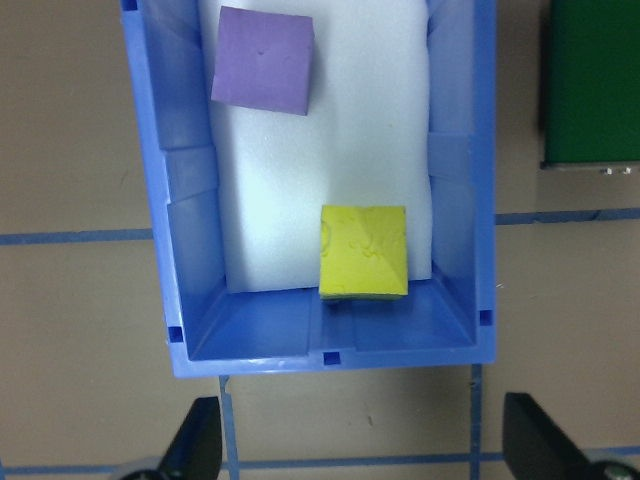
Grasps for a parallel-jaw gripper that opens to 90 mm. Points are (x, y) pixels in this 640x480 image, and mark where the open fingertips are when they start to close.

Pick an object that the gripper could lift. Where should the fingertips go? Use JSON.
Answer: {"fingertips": [[306, 245], [416, 245]]}

